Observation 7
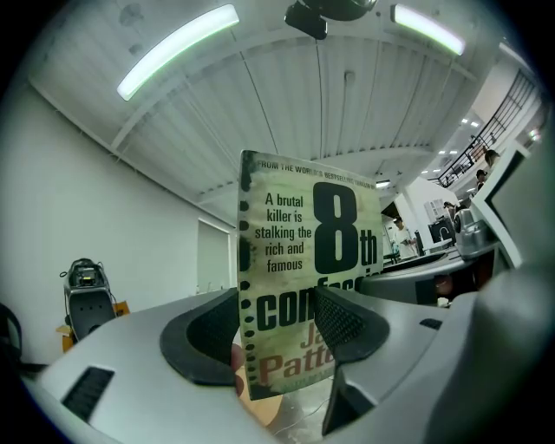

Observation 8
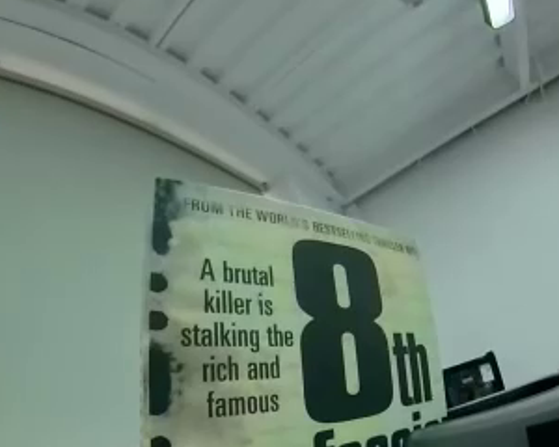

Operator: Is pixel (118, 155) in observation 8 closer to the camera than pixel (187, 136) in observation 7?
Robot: Yep
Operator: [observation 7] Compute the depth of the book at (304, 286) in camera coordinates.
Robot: Around 0.10 meters
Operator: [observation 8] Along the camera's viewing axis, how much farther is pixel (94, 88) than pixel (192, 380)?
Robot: Around 1.03 meters
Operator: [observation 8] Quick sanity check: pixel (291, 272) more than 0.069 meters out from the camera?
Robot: Yep
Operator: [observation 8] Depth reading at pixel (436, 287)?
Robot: Around 2.05 meters
